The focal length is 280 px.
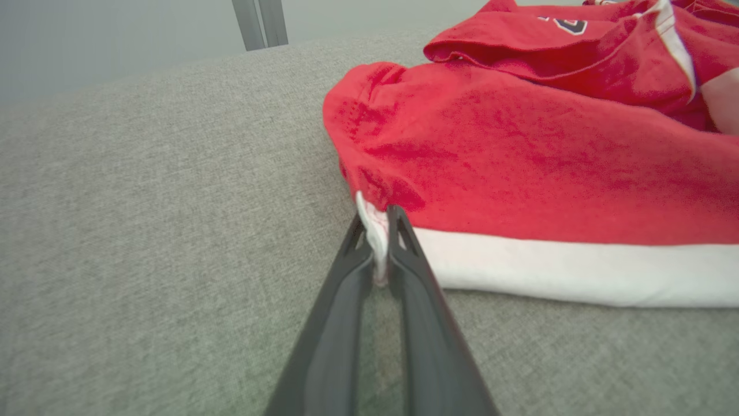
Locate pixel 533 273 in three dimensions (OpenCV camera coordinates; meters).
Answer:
(0.056, 0.025, 0.095)

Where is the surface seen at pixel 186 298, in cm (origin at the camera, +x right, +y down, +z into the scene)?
(-6.0, 3.3, 9.1)

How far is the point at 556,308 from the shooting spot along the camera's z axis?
9.5 centimetres

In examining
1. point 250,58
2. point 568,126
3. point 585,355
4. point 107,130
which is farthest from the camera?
point 250,58

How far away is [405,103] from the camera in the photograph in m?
0.13

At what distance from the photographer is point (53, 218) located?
0.363ft

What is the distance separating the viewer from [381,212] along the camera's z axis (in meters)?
0.10

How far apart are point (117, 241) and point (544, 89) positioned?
178mm

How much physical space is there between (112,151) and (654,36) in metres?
0.27

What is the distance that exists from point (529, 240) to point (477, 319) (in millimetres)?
37

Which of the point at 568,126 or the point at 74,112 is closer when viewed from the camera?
the point at 568,126

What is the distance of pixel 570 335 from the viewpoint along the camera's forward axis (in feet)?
0.29

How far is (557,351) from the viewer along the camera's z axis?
85 mm

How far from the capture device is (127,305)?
8.9 cm

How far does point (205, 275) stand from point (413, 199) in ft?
0.26

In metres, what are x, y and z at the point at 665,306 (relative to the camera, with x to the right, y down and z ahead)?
(0.106, 0.039, 0.095)

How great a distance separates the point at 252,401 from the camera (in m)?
0.07

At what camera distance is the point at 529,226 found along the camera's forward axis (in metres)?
0.11

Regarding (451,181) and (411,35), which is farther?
(411,35)

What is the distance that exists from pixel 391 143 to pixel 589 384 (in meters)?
0.10

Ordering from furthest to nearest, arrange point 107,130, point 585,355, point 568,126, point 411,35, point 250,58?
point 411,35 → point 250,58 → point 107,130 → point 568,126 → point 585,355

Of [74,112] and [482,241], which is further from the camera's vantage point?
[74,112]

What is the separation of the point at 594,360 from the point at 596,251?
0.04 meters
